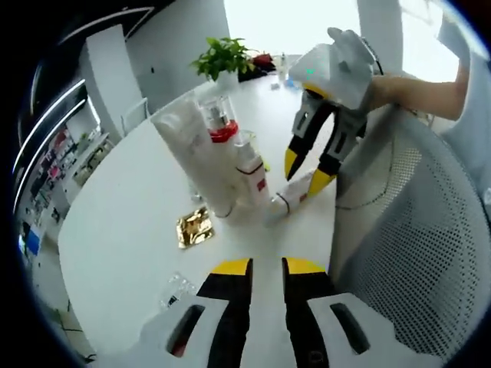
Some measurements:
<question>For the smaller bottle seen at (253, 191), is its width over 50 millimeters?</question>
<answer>No</answer>
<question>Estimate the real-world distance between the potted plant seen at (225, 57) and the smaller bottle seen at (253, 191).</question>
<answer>That's roughly 906 millimeters.</answer>
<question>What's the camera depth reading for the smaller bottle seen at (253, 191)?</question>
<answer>Depth: 210 millimeters.</answer>
